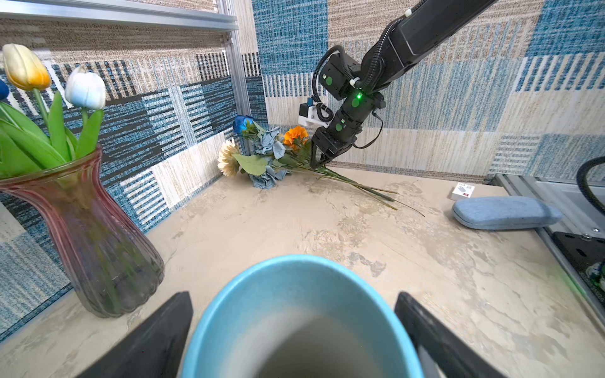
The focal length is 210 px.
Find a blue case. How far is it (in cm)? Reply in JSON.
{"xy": [484, 213], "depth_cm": 37.4}
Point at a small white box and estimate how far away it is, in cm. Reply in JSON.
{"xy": [463, 189], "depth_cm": 46.3}
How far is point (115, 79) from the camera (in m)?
0.411
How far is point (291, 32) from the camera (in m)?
0.575
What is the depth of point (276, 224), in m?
0.446
